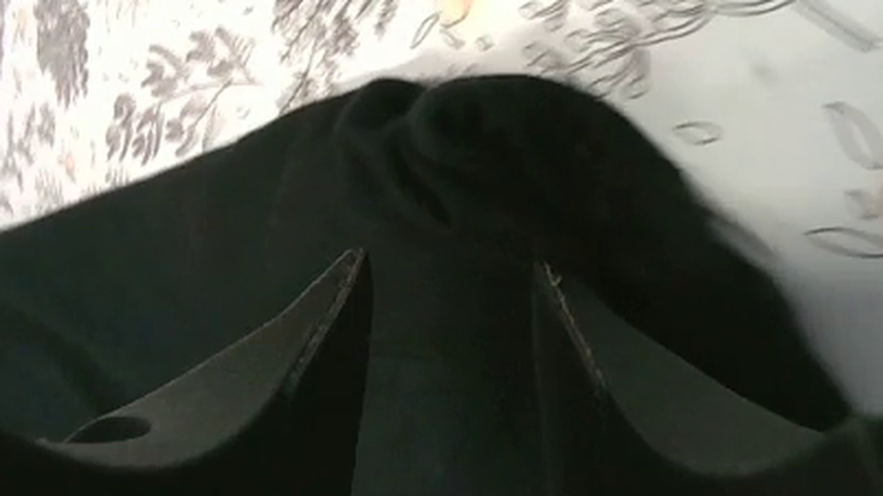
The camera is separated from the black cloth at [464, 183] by 16 centimetres.
